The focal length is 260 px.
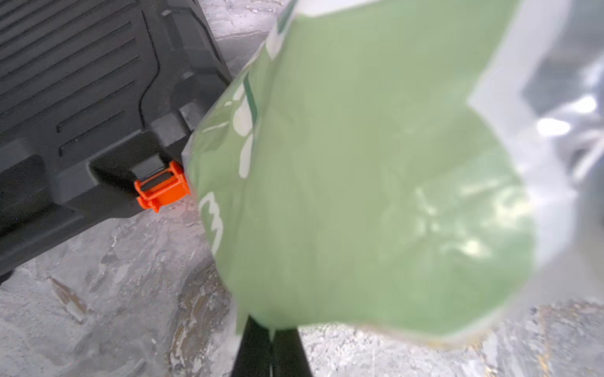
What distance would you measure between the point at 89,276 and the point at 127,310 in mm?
46

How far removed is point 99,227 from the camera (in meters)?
0.214

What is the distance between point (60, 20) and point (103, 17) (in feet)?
0.137

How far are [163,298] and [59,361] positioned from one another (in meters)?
0.092

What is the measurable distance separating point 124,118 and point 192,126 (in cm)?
4.4

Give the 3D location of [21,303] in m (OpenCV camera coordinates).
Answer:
(-0.237, 0.091, 0.205)

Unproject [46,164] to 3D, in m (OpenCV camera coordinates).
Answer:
(-0.159, -0.014, 0.145)

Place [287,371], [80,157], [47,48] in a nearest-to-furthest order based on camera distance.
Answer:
[287,371]
[80,157]
[47,48]

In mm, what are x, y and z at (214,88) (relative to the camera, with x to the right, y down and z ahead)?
(-54, -58, 152)

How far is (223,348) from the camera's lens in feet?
0.612

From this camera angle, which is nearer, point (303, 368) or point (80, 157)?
point (303, 368)

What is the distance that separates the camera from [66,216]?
0.164 m

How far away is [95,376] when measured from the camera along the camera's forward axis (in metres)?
0.189

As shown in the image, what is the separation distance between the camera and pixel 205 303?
0.635 ft

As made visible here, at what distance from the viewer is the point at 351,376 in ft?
0.584

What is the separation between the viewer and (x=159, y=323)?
193 mm

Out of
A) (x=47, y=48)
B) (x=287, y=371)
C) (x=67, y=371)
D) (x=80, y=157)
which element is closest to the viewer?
(x=287, y=371)

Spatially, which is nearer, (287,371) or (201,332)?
(287,371)

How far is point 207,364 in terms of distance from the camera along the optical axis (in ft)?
0.607

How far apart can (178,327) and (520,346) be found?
0.217 meters

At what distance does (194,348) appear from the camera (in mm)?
188
